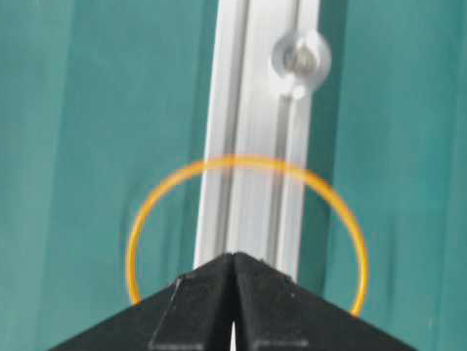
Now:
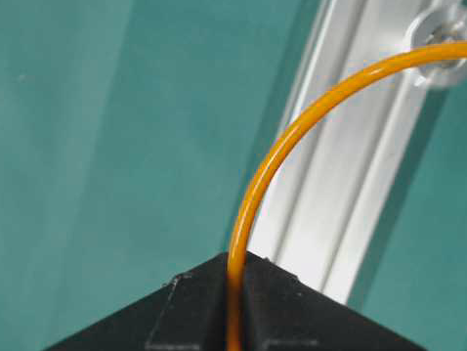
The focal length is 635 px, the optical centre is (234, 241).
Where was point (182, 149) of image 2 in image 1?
[127, 214]
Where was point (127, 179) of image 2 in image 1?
[83, 248]
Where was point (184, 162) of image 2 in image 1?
[130, 225]
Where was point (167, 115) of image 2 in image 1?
[110, 188]
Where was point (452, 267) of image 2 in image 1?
[394, 280]
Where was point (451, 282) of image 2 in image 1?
[397, 295]
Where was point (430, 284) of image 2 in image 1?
[378, 300]
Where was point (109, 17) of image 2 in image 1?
[53, 119]
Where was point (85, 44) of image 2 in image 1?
[36, 143]
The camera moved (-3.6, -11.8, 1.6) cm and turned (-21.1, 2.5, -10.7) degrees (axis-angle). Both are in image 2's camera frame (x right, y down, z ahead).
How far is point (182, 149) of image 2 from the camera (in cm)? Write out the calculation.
Same point in image 1: (127, 214)
Lens distortion: small
With the camera's turn undone = (127, 214) rotated by (21.1, -2.5, 10.7) degrees = (118, -61)
Shift in y = -61 - 149 = -210 px
Pixels from centre = -61 - 241 = -302 px
Depth = (focal length * move down - pixels from centre * move ahead) / shift = (635 * (-11.8) - (-302) * 1.6) / (-210) = (-7493 - (-483.2)) / (-210) = -7009.8 / (-210) = 33.4 cm
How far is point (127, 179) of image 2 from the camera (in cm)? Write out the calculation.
Same point in image 1: (83, 248)
Lens distortion: small
With the camera's turn undone = (83, 248) rotated by (21.1, -2.5, 10.7) degrees = (65, -31)
Shift in y = -31 - 179 = -210 px
Pixels from centre = -31 - 241 = -272 px
Depth = (focal length * move down - pixels from centre * move ahead) / shift = (635 * (-11.8) - (-272) * 1.6) / (-210) = (-7493 - (-435.2)) / (-210) = -7057.8 / (-210) = 33.6 cm
